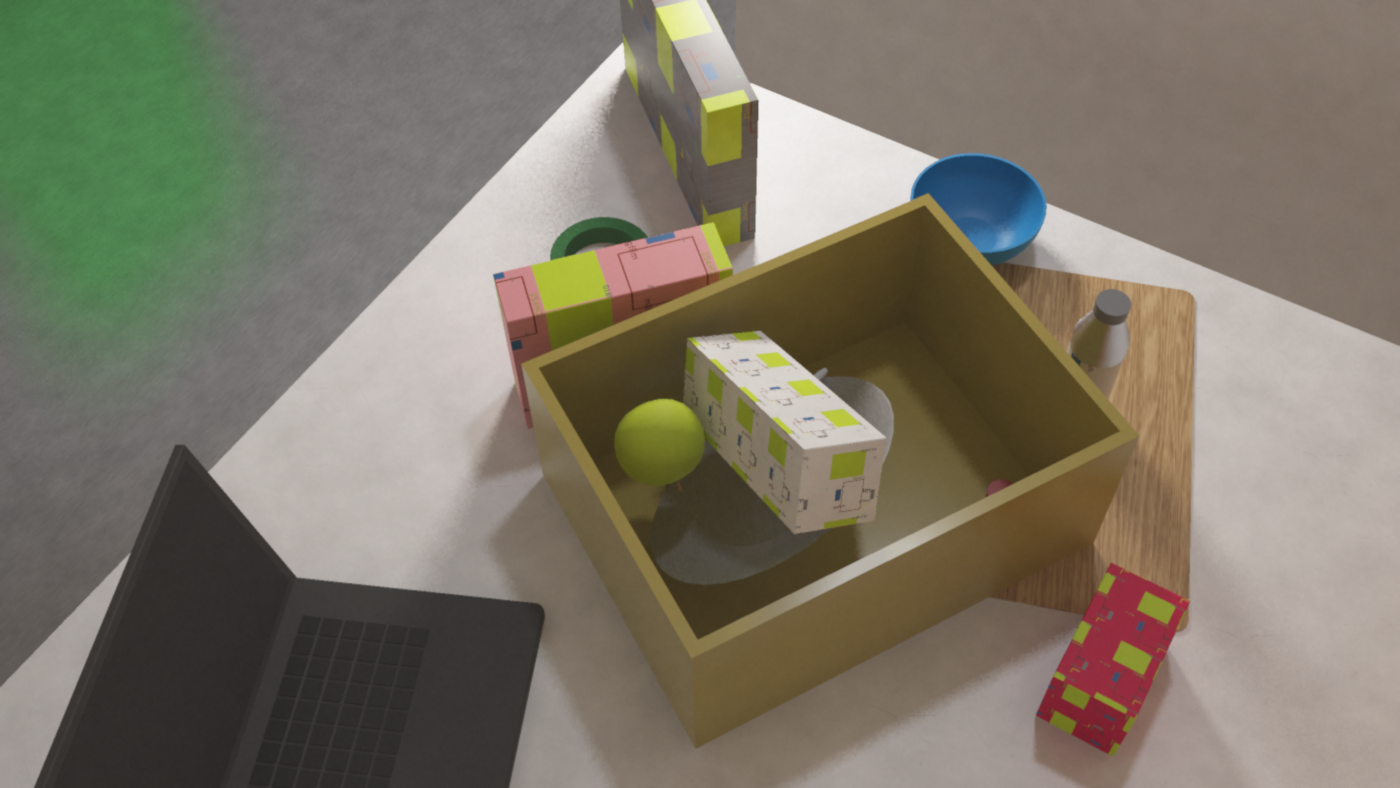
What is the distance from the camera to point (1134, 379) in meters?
1.35

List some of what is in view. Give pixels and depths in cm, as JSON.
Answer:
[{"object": "box", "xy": [784, 431], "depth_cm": 104.2}]

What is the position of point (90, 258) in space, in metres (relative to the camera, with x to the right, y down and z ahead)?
(-1.178, -0.262, 2.714)

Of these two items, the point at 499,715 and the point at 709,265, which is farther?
the point at 709,265

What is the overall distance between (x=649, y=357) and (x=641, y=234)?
0.836ft

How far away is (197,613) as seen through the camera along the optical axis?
1.08 metres

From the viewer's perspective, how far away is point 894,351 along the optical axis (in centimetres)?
137.0

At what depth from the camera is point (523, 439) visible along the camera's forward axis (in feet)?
4.34

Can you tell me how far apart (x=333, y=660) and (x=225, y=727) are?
0.10 metres

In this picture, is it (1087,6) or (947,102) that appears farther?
(947,102)

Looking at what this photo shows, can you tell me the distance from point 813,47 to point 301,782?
1.19 m

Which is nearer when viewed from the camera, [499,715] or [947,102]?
[499,715]

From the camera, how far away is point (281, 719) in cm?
114.9

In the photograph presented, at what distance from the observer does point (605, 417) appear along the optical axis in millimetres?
1257

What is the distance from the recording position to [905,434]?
1313 millimetres

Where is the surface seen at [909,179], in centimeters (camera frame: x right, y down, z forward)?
(22.6, -23.1, 151.2)

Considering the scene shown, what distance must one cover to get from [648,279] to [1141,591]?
0.49m

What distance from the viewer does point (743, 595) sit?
121.7cm
